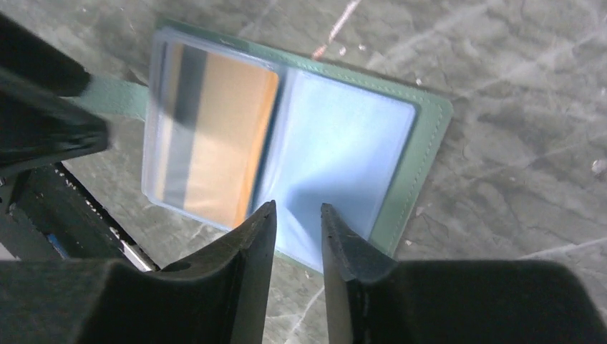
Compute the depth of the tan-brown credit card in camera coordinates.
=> 5.9 inches
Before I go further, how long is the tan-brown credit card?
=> 3.4 inches
